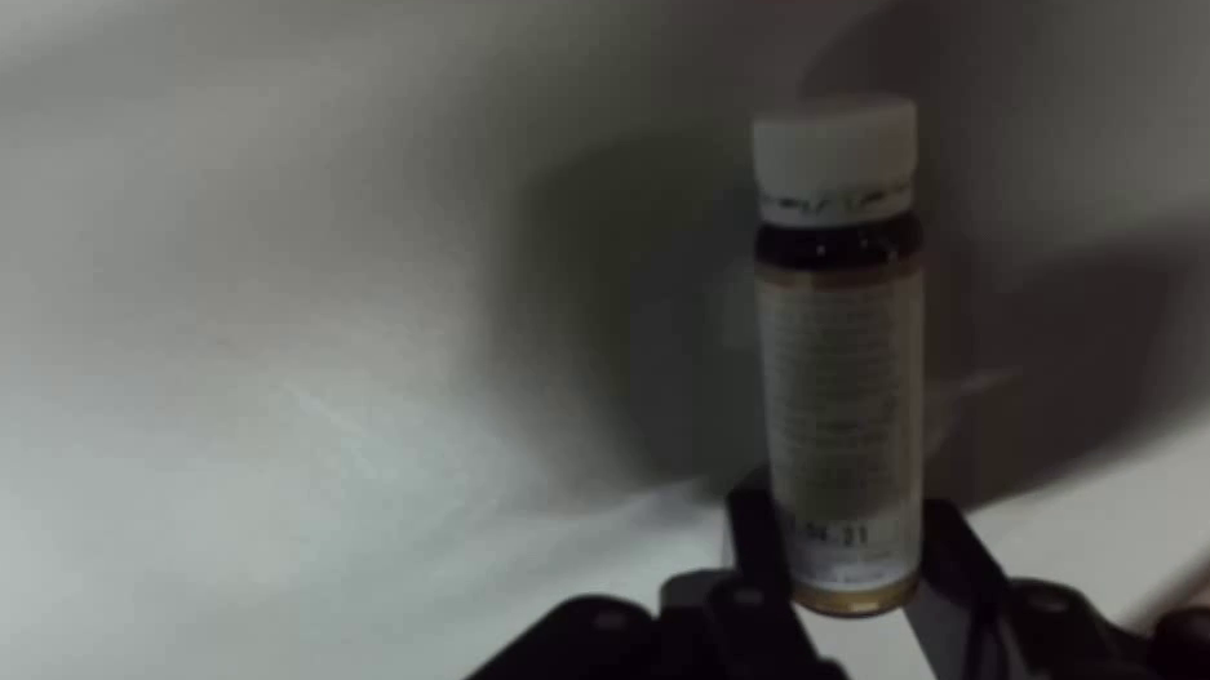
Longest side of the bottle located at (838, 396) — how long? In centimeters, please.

About 7.7 cm

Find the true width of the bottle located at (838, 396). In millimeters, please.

About 24 mm

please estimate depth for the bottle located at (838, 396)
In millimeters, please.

About 135 mm

